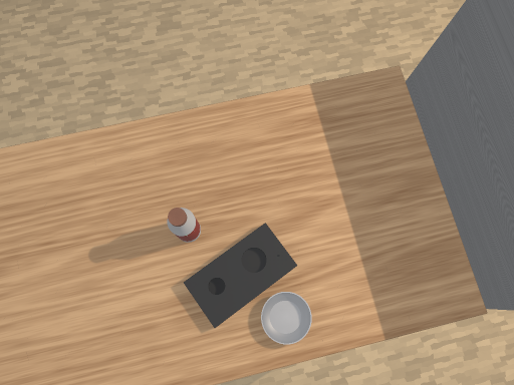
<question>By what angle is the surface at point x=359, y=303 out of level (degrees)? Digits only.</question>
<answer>0</answer>
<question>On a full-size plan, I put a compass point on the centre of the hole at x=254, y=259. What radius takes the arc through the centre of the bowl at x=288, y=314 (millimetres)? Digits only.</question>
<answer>121</answer>
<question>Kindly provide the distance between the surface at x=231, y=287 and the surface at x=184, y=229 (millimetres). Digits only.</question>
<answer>154</answer>
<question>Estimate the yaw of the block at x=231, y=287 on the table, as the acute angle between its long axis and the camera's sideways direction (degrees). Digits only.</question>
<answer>36</answer>
